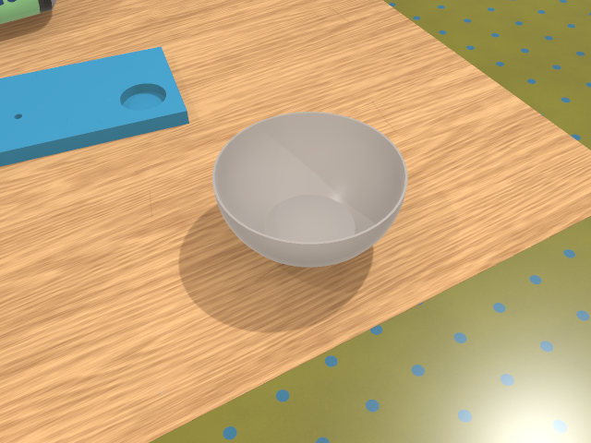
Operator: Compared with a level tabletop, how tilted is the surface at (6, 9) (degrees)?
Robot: 62
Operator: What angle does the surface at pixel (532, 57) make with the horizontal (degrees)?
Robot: 0
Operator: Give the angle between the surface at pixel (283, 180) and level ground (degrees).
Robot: 46
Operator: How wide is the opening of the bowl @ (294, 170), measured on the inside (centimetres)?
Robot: 8.3
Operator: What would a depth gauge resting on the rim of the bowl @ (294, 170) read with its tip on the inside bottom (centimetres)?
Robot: 3.6
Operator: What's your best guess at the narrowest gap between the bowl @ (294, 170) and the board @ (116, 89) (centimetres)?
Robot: 7.0
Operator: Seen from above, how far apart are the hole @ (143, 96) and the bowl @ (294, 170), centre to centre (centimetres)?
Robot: 13.6
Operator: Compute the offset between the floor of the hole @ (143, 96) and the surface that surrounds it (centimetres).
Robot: 0.6
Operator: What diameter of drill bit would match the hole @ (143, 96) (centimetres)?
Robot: 2.7
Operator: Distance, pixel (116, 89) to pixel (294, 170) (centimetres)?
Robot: 12.9
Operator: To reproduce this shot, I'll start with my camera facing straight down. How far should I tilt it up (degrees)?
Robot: 43
